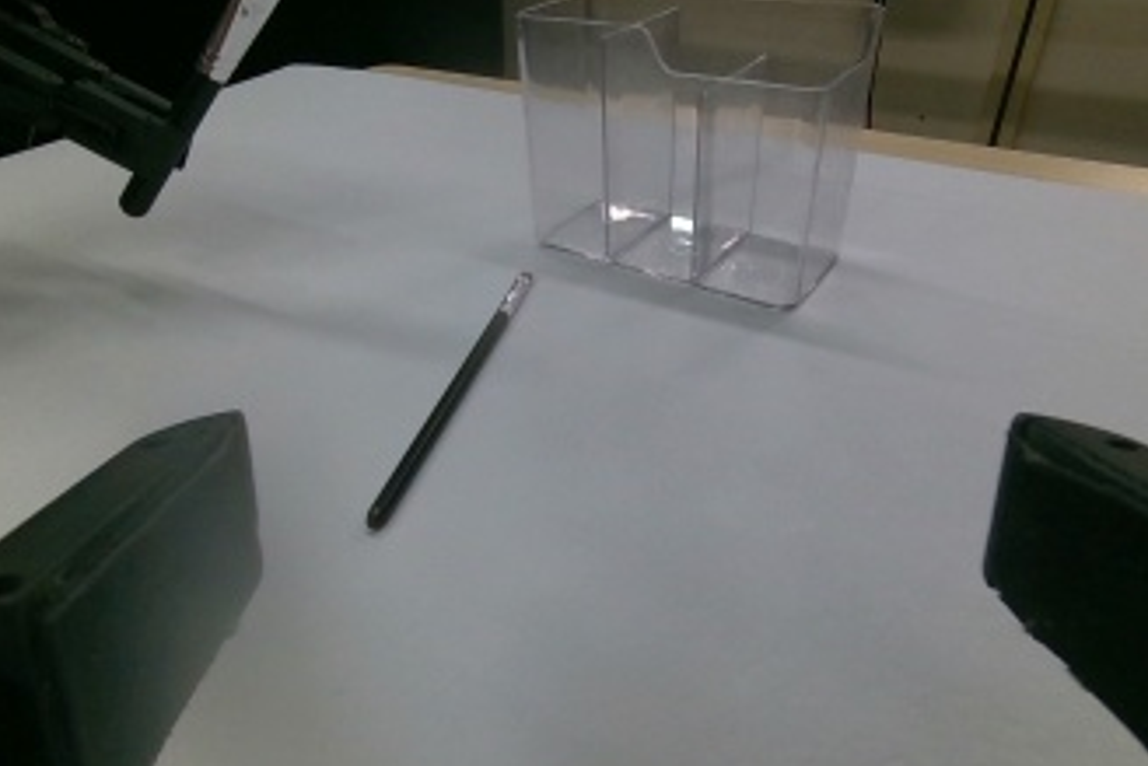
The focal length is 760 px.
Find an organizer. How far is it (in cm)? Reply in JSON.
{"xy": [694, 92], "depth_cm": 26.7}
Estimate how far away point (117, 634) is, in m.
0.062
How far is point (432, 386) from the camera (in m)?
0.271
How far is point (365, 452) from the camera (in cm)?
24.6
